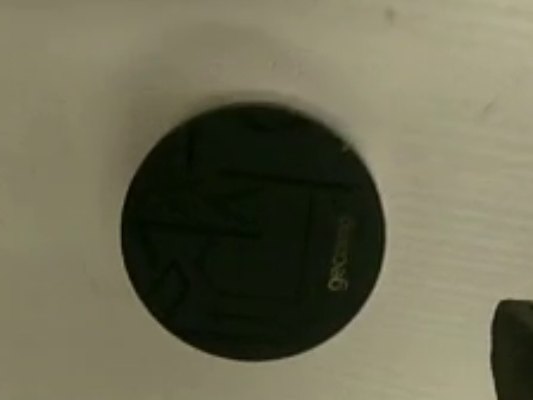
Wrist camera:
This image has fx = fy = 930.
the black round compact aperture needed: 6 centimeters
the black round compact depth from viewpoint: 22 centimeters
